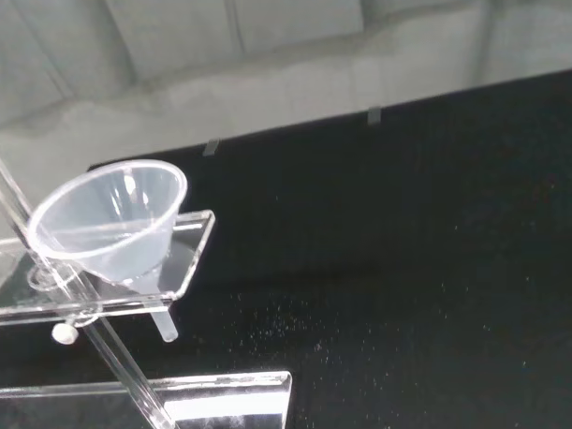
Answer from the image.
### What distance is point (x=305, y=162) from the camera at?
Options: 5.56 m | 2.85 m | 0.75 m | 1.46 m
0.75 m

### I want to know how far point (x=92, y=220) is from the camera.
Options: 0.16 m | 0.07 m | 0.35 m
0.35 m

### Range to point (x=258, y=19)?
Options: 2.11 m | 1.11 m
1.11 m

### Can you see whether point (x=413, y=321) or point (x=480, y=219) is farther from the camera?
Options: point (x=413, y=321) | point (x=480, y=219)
point (x=480, y=219)

